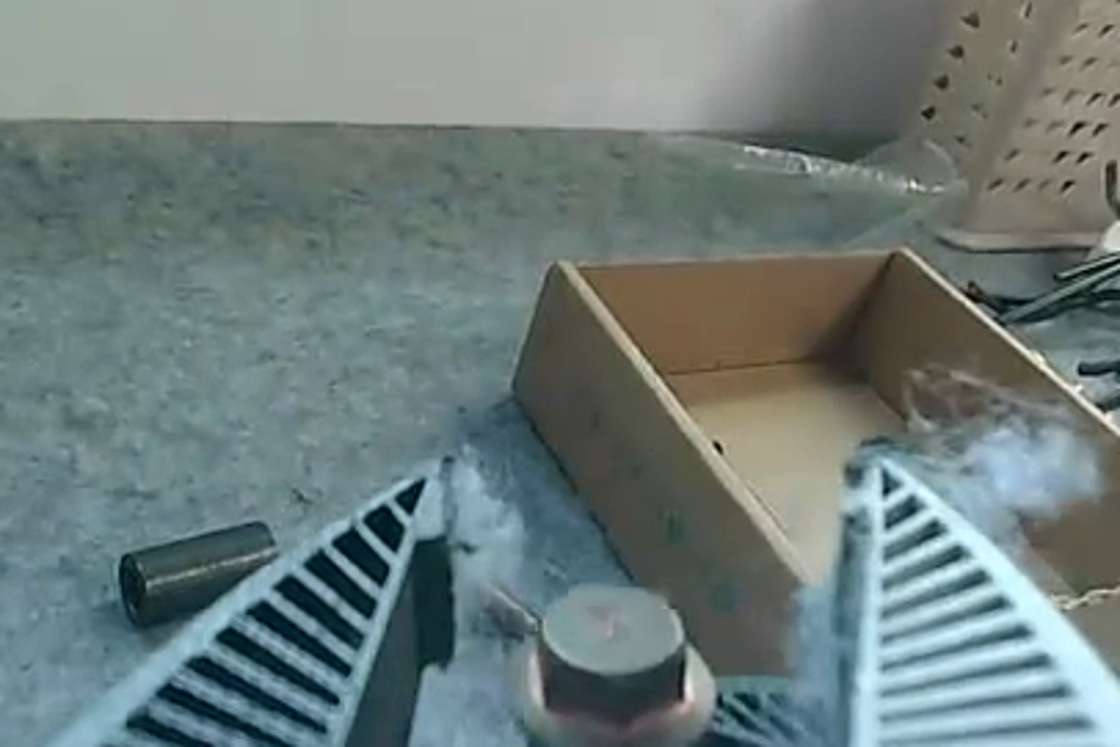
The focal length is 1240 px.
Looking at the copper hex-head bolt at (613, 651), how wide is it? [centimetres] 1.5 cm.
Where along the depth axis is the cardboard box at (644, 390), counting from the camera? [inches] 13.2 in.
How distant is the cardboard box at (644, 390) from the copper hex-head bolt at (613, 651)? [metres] 0.216 m.
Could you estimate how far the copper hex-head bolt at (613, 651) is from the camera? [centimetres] 12.1 cm.
